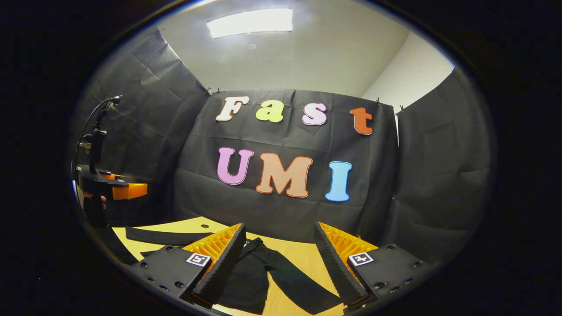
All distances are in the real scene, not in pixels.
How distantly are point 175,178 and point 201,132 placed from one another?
54.7 centimetres

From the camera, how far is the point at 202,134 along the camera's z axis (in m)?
1.164

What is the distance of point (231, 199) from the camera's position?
38.63 inches

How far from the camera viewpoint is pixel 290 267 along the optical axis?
1.571ft

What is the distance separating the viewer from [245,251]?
0.549 meters

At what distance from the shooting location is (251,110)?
1.154m

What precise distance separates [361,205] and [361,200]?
34 mm

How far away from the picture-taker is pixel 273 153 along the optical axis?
1011mm

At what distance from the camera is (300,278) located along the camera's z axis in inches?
15.79

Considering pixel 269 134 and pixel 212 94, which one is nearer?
pixel 269 134

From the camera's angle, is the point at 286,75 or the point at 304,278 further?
the point at 286,75

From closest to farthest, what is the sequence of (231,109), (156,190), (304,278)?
1. (304,278)
2. (156,190)
3. (231,109)

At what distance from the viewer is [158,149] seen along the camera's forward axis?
879 mm

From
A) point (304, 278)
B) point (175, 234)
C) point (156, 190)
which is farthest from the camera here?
point (156, 190)

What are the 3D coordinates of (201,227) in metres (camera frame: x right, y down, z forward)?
(-0.487, 0.400, 0.763)

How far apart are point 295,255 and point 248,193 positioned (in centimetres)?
55.5

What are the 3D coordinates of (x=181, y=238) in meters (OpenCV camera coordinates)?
(-0.463, 0.365, 0.505)

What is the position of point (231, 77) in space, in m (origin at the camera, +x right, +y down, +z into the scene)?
(-0.770, -1.773, 1.819)

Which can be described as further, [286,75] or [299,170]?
[286,75]

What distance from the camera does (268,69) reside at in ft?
5.653

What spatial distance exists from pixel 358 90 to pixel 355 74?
1.284 feet

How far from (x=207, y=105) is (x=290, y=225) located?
4.945 feet

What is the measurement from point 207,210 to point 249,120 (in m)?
0.889
